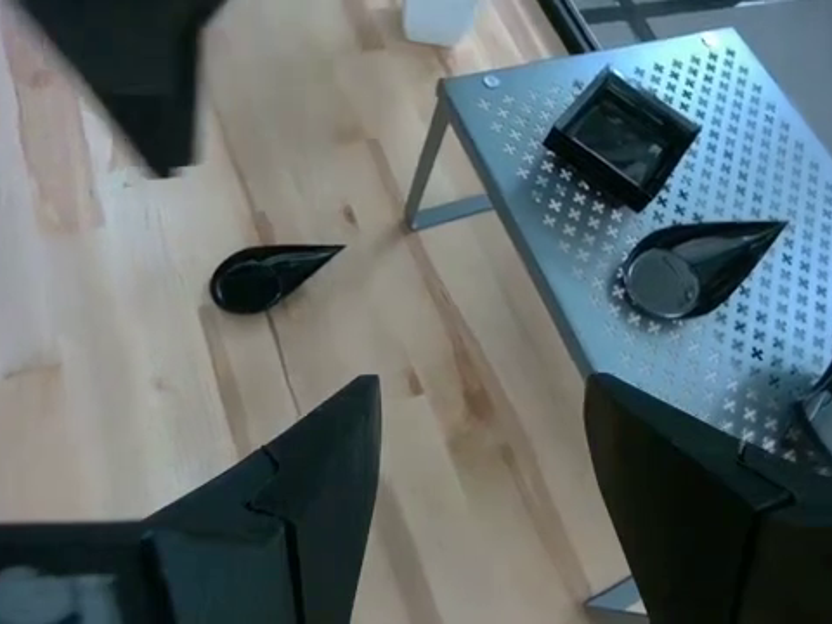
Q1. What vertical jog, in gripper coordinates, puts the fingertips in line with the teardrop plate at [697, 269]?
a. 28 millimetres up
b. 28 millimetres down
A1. b

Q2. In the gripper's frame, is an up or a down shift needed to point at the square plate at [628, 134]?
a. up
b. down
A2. a

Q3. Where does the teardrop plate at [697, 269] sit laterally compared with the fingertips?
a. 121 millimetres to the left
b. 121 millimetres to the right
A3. b

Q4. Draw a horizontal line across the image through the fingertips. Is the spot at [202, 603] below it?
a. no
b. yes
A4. b

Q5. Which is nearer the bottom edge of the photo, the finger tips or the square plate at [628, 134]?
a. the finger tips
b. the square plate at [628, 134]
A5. a

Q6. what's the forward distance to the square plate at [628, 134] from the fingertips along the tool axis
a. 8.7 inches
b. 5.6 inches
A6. a

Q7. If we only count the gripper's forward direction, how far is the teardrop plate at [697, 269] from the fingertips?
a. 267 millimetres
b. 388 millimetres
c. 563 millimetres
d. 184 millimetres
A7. d

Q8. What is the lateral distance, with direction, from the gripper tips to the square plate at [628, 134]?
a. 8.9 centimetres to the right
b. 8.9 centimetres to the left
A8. a

